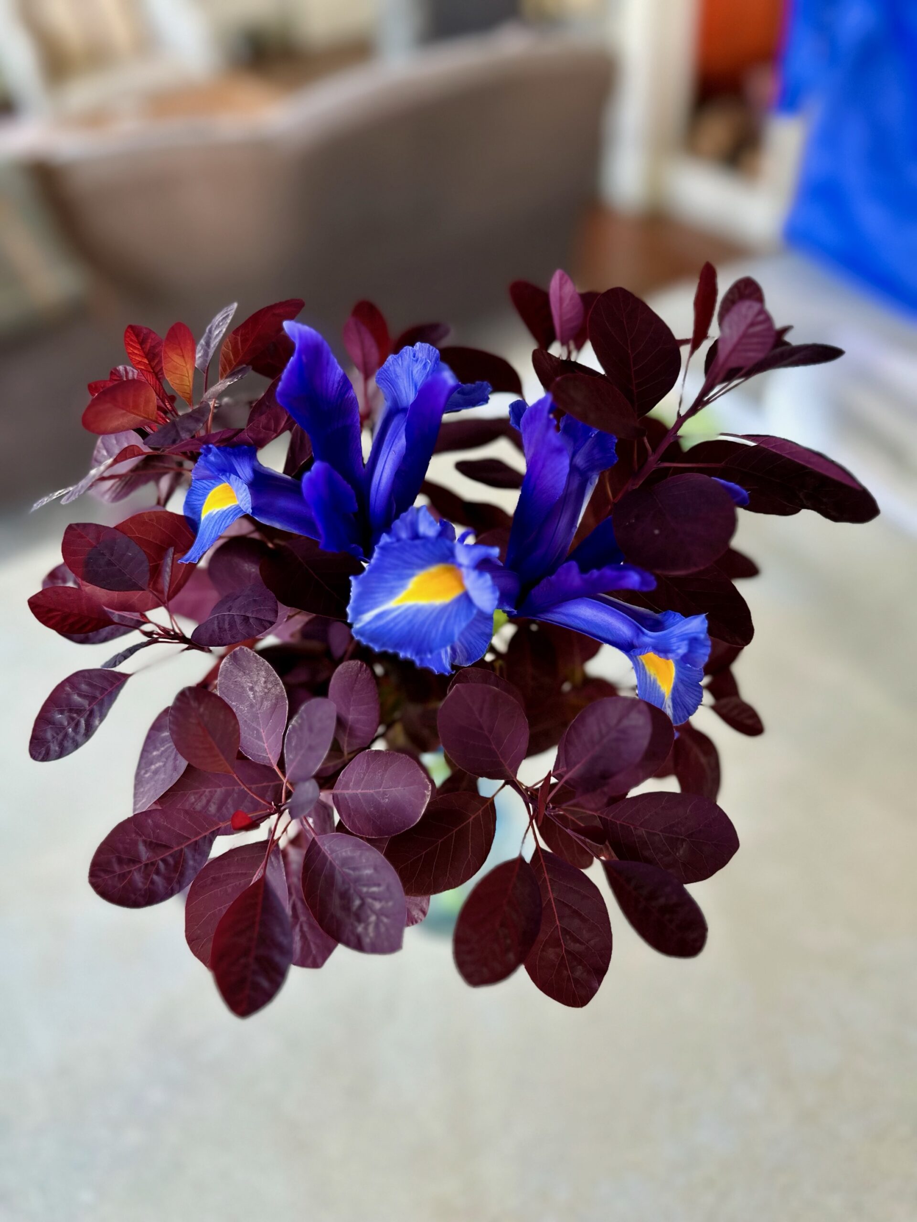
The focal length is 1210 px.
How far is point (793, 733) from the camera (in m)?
0.793
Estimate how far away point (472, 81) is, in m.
1.627
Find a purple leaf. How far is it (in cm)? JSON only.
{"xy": [569, 934], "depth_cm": 43.1}
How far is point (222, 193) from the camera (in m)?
1.618
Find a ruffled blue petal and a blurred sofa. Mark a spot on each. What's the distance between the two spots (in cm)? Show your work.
Ruffled blue petal: pixel (645, 647), depth ≈ 43.2 cm
Blurred sofa: pixel (351, 184), depth ≈ 167.7 cm
Difference in the image plane ≈ 64.2 cm
Depth difference = 167.7 - 43.2 = 124.5 cm
Distance = √(difference in the image plane² + depth difference²) = √(64.2² + 124.5²) = 140.1 cm
